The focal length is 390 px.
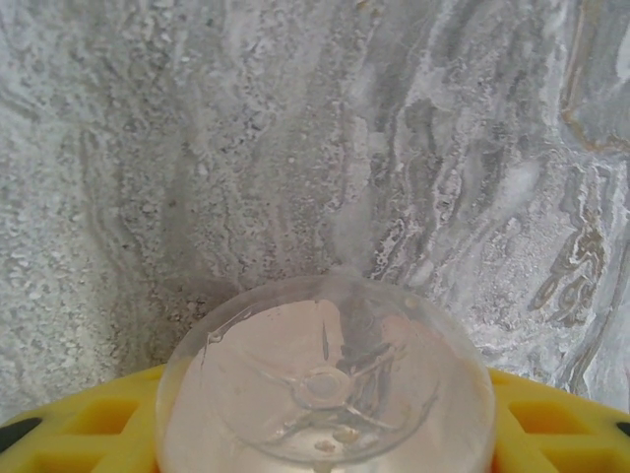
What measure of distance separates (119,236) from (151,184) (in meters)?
0.013

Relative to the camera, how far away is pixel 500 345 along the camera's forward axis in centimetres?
15.9

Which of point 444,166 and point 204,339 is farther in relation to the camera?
point 444,166

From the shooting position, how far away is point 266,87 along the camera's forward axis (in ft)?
0.285

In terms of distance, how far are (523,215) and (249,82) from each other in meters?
0.109

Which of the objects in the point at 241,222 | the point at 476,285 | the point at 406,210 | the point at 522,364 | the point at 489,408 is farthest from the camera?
the point at 522,364

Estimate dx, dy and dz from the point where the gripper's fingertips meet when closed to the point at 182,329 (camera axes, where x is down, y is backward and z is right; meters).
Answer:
(-0.012, -0.002, -0.035)

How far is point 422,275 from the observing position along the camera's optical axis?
0.416 ft

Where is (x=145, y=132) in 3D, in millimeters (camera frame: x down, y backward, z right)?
(-21, -79, -36)

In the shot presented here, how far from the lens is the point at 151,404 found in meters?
0.069

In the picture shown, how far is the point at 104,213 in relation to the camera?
0.262 feet

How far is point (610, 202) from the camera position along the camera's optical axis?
165 millimetres

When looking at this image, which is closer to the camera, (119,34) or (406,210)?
(119,34)

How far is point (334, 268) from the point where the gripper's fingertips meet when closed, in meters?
0.031

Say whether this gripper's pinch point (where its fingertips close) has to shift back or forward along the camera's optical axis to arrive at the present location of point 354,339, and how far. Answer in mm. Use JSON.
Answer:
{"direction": "back", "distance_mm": 17}

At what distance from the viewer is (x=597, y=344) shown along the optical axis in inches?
7.82

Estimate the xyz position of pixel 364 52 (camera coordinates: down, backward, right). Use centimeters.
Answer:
(-4.5, -9.5, 1.1)

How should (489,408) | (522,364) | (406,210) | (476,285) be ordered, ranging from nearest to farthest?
(489,408), (406,210), (476,285), (522,364)

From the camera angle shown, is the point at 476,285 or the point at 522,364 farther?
the point at 522,364

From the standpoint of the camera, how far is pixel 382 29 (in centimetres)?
9.5

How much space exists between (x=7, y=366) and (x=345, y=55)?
101mm

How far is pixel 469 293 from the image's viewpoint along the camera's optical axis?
0.140 metres

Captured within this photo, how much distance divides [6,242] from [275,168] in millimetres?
56

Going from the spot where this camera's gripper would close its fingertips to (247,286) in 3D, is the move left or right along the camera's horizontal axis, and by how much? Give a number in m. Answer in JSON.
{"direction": "left", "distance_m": 0.020}

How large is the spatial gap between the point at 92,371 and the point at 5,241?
0.112 feet

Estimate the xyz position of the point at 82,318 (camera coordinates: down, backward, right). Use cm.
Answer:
(1.8, -8.4, -5.2)

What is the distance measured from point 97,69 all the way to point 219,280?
0.168 ft
